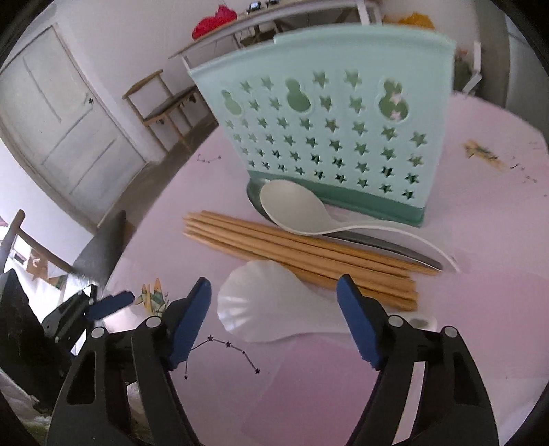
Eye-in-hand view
Does the spot at (167, 136) appear closer to the camera than the spot at (353, 60) in this picture? (Y/N)
N
Which is more close to camera, the spot at (151, 125) or the spot at (172, 325)?
the spot at (172, 325)
Can you measure the spot at (115, 177) to the spot at (167, 136)?
0.63 m
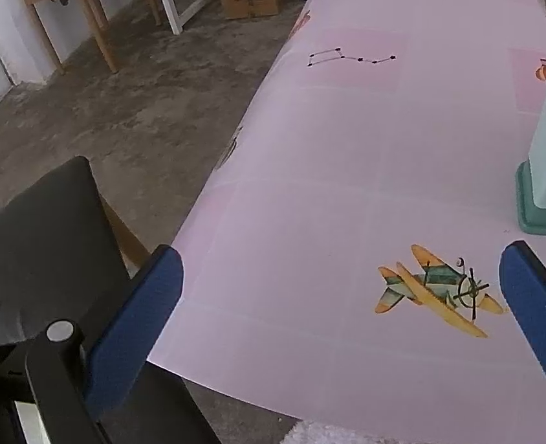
Does the spot at (526, 270) appear closer to the camera than the spot at (43, 73) in this picture? (Y/N)
Y
Which is more close to camera, the spot at (352, 368) or the spot at (244, 169)?
the spot at (352, 368)
Can you measure the spot at (412, 380) to the spot at (244, 169)?
0.18 m
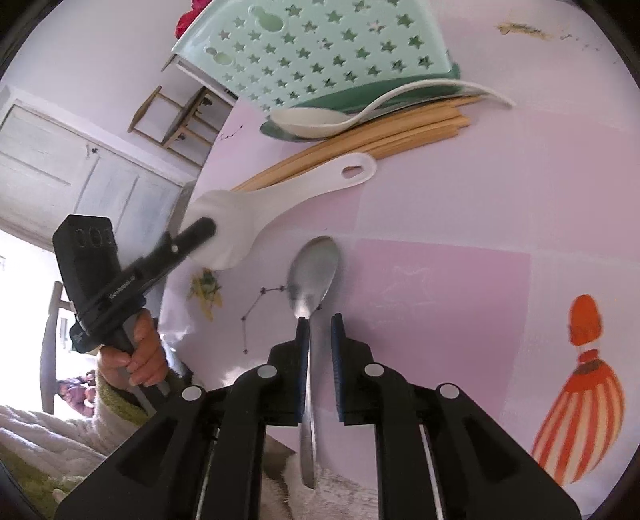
Does the spot at (305, 110) appear closer to the camera than the spot at (450, 153) in this picture? (Y/N)
N
Which is more close to camera, the spot at (483, 363) or the spot at (264, 417)?
the spot at (264, 417)
Can you measure the spot at (450, 153) to the spot at (369, 439)?
0.16 m
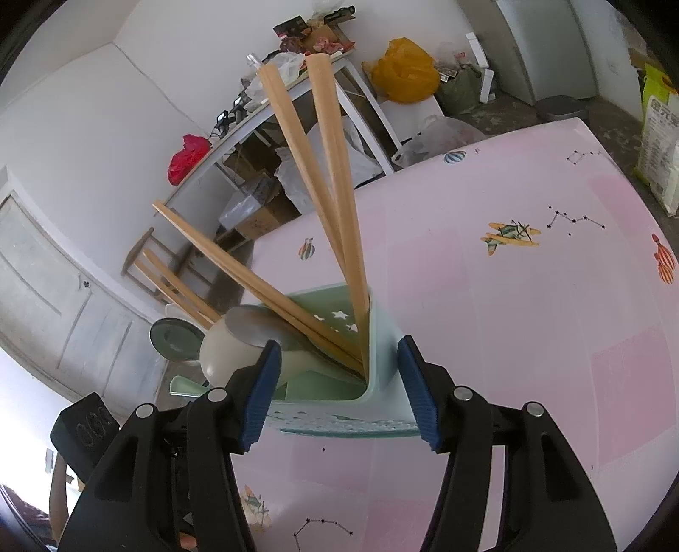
Does the spot at (135, 273) appear closer to the camera than the spot at (270, 345) in this picture? (Y/N)
N
Which is more close to camera, the spot at (492, 440) or the spot at (480, 220)?
the spot at (492, 440)
Can you measure the spot at (238, 290) to the spot at (480, 220)?
1.53 m
